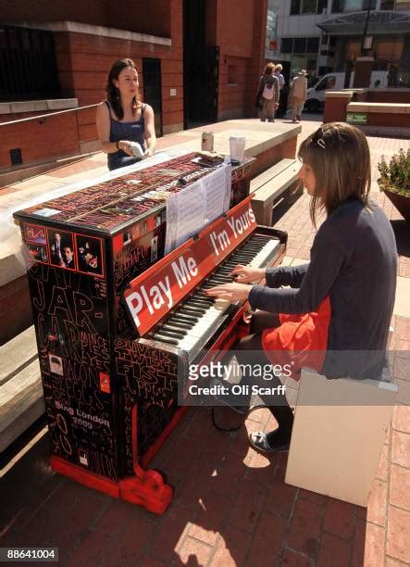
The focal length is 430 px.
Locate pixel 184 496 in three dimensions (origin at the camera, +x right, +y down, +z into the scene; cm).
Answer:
(-13, 136, 272)

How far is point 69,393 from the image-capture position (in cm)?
252

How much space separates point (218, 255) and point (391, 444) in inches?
74.5

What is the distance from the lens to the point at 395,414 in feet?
11.3

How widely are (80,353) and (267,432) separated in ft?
5.29

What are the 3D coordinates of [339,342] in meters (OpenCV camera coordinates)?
(0.72, 0.31, 2.27)

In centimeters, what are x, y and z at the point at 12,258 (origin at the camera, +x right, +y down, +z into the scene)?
(-120, -15, 264)

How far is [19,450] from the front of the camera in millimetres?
2977

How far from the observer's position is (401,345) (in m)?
4.27

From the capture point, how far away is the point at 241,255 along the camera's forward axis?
345 centimetres

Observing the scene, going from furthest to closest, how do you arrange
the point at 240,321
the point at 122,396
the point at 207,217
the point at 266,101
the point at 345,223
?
the point at 266,101 > the point at 240,321 > the point at 207,217 > the point at 122,396 > the point at 345,223

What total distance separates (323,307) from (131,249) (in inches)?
42.0

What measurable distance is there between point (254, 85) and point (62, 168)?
16685 mm

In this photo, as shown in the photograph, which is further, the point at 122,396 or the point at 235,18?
the point at 235,18

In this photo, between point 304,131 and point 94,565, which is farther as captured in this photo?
point 304,131

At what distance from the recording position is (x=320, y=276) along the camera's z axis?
2117mm

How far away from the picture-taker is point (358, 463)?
2529 mm

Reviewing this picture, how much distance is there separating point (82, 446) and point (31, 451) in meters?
0.58

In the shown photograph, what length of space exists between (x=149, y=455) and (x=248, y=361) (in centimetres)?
94

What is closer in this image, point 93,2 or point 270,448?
point 270,448

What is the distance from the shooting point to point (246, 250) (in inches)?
140

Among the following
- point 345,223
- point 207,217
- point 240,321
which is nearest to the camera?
point 345,223

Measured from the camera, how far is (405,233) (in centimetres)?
714
